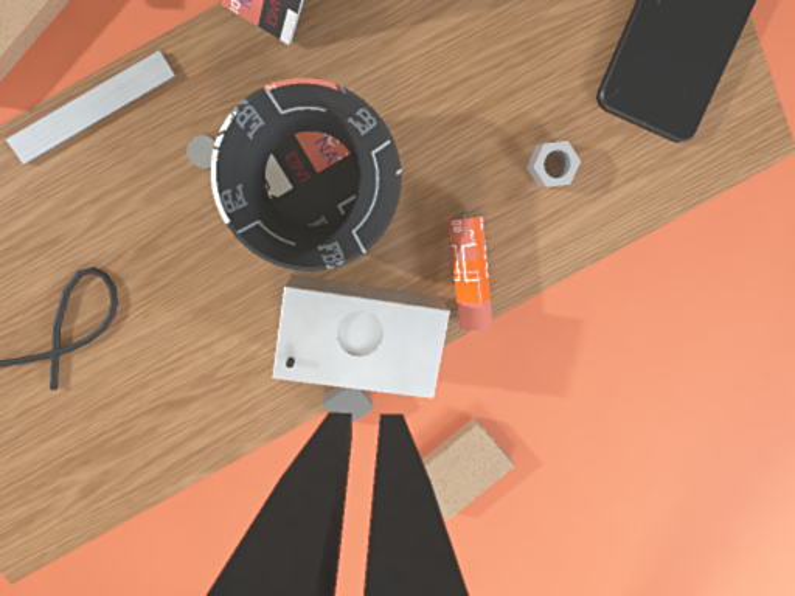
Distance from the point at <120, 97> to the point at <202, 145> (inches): 2.0
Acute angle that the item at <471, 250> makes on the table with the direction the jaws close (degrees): 82
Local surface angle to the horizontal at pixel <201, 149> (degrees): 0
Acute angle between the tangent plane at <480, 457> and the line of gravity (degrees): 90
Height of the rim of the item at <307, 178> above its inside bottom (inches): 1.5
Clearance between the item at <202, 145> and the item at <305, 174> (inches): 0.9
